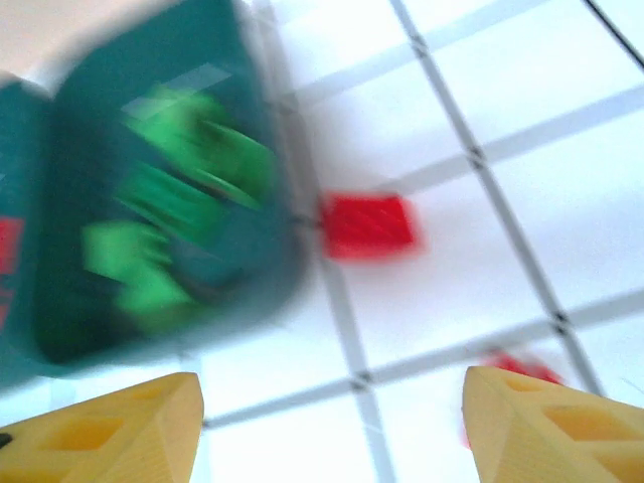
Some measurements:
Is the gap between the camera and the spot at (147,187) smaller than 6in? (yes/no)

No

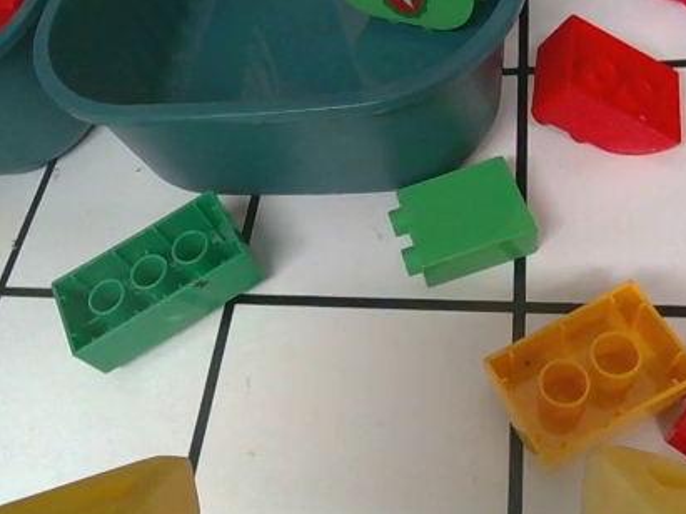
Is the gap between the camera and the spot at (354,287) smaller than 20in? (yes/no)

Yes

